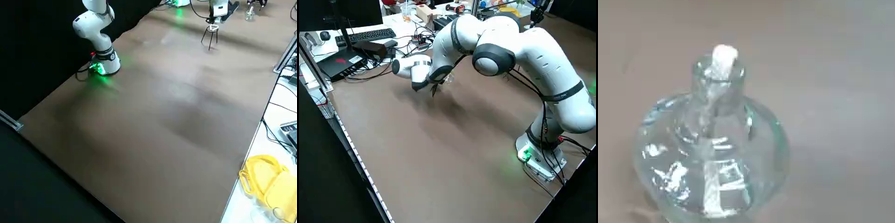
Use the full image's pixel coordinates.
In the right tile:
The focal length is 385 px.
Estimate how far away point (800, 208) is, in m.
0.224
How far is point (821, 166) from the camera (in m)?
0.246
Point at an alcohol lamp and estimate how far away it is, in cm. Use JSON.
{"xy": [712, 156], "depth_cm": 18.6}
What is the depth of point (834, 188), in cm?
23.5
